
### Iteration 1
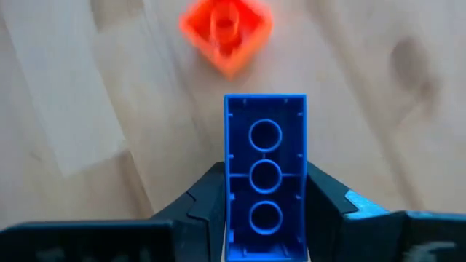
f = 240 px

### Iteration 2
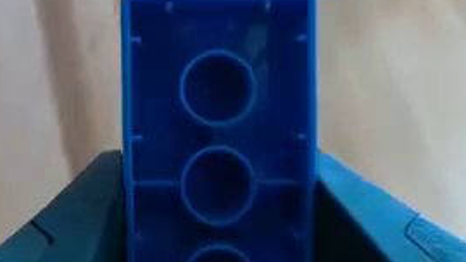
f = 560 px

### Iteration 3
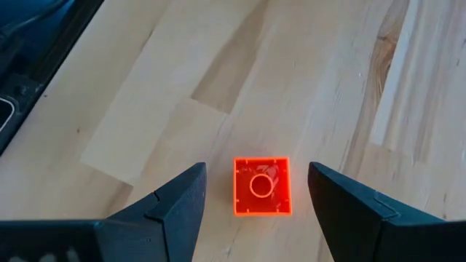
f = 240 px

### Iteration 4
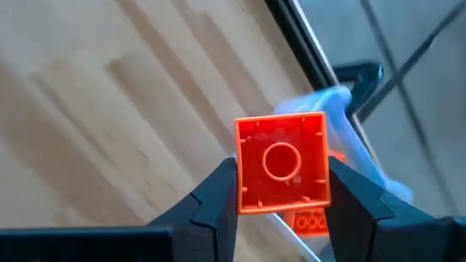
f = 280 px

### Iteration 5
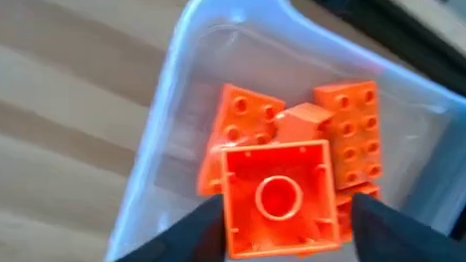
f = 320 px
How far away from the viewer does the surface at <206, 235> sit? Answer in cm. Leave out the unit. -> 7.4
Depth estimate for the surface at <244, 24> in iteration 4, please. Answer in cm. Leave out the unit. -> 30.6
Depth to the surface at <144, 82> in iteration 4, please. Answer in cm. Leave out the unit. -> 26.3
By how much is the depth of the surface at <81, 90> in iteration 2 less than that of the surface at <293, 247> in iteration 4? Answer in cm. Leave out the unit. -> 10.2
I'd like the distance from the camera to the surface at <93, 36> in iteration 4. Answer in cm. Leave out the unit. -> 24.1
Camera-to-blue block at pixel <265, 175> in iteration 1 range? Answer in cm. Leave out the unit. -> 8.9
